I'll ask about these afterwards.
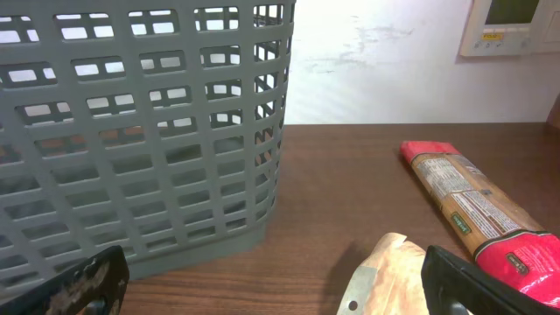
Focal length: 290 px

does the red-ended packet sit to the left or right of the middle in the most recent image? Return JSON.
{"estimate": "right"}
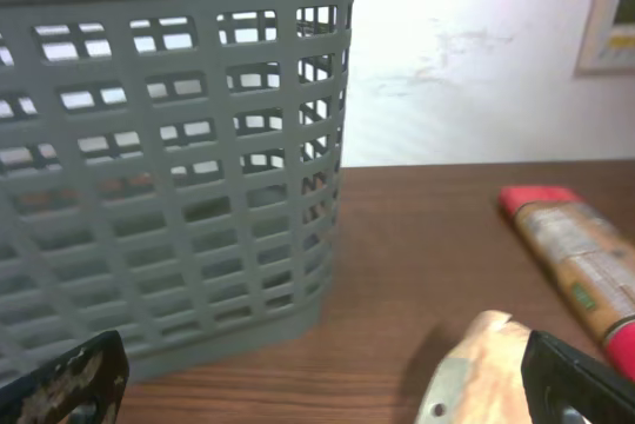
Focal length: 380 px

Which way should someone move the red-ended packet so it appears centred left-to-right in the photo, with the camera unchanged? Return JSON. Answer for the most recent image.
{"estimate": "left"}
